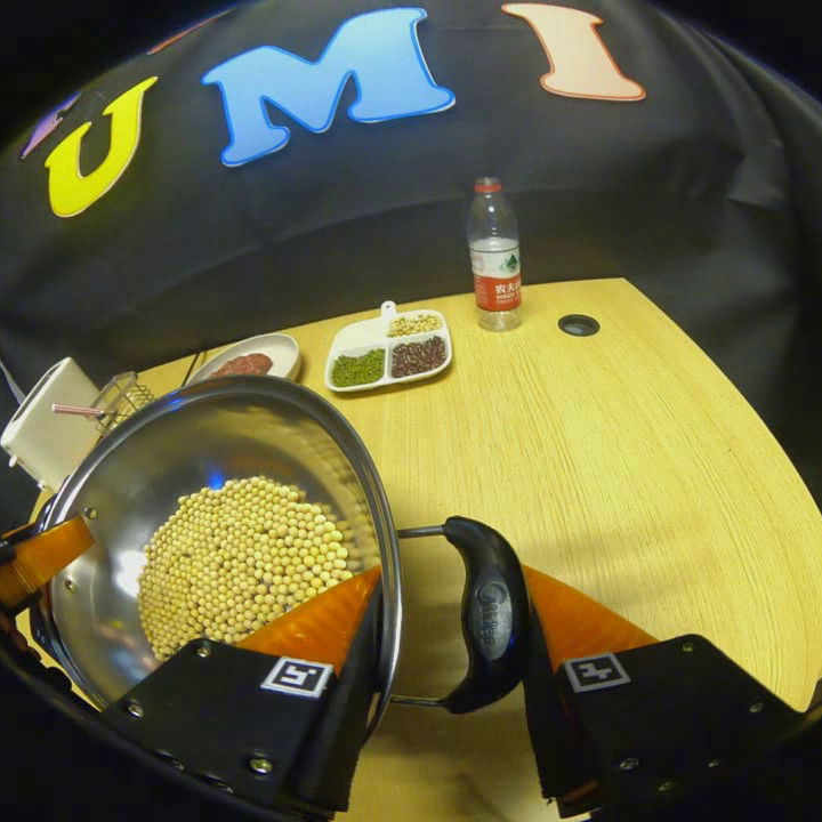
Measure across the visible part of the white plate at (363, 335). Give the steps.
True size ≈ 17.0 cm
Edges: (328, 355), (449, 331)
Apparent size = √((449 - 328)² + (355 - 331)²) = 123 px
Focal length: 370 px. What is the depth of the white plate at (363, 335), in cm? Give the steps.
Depth = focal length · true size / apparent size = 370 · 17.0 / 123 = 51.1 cm
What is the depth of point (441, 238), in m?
0.497
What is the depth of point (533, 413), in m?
0.358
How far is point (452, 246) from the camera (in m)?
0.507
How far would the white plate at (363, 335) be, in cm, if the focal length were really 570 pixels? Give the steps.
Depth = focal length · true size / apparent size = 570 · 17.0 / 123 = 78.8 cm
